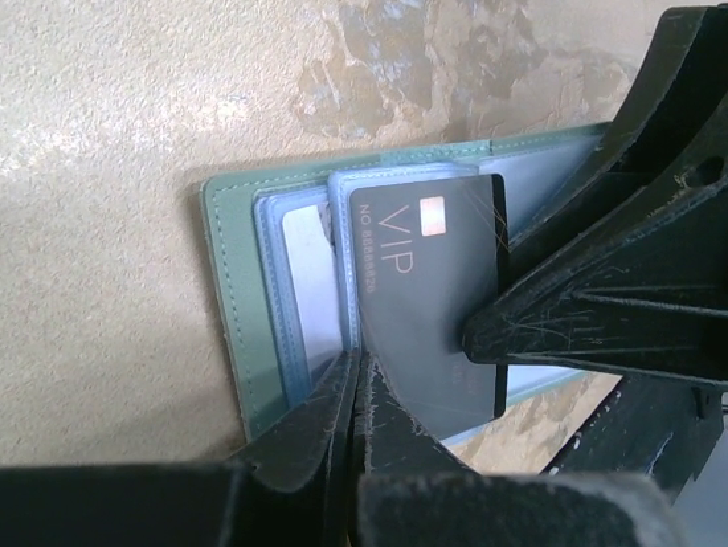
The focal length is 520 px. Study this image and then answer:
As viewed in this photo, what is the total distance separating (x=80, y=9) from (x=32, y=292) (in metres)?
0.061

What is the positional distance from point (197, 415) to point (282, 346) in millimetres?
28

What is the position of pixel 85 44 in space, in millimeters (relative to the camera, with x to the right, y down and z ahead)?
(-60, -49, 114)

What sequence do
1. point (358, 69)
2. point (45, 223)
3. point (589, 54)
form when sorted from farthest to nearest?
point (589, 54) → point (358, 69) → point (45, 223)

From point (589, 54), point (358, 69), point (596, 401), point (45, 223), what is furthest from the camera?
point (596, 401)

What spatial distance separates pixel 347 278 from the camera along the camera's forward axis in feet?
0.473

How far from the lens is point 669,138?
0.156 meters

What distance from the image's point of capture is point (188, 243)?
130mm

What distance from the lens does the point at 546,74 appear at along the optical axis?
0.221 m

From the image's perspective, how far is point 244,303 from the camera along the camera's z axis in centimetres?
13.5

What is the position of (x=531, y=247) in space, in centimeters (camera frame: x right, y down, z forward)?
(5.5, -0.9, 16.6)

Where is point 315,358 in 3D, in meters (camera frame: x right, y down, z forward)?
(-0.014, 0.024, 0.146)

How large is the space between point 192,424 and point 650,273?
131 millimetres

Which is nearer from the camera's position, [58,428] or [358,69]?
[58,428]

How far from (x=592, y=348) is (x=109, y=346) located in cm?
13.1

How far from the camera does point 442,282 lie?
15.6 centimetres

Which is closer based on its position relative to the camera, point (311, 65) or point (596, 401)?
point (311, 65)

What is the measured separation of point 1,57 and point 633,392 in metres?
0.314

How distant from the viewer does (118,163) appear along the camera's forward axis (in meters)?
0.119

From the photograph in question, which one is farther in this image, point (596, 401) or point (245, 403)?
point (596, 401)

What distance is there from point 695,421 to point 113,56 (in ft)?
1.305

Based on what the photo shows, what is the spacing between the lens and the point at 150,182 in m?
0.124

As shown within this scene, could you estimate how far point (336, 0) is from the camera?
153 millimetres
